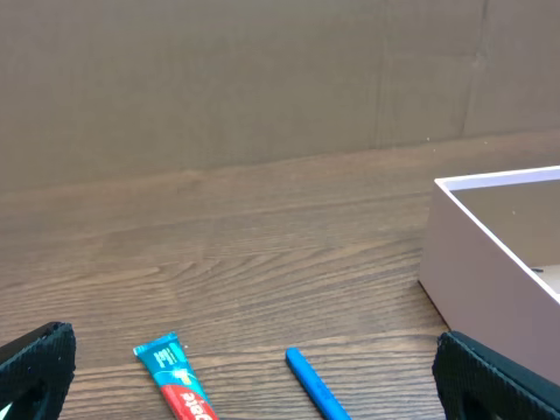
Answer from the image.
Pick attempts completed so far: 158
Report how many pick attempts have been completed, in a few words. 158 pick attempts
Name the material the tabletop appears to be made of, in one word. Wood
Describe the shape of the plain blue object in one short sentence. It is long, thin and straight, like a stick.
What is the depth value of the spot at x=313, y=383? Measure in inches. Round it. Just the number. 10
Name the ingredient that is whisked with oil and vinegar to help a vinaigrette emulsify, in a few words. Mustard
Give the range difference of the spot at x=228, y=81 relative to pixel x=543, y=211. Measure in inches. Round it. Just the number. 8
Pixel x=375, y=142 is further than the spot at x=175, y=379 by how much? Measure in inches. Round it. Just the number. 14
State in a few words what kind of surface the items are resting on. A brown wood-grain surface
